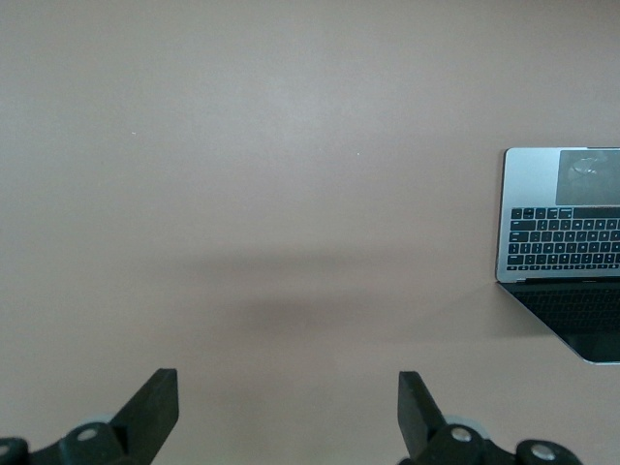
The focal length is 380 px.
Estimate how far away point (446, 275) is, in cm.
59.7
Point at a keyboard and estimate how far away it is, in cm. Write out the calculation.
Pixel: (572, 237)
Edges: (562, 207), (562, 269)
Apparent size = 269 - 207 = 62 px
Physical size: about 10.0 cm
Distance from the camera = focal length * physical size / apparent size = 380 * 10.0 / 62 = 61.3 cm
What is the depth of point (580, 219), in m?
0.584
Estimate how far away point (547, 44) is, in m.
0.543
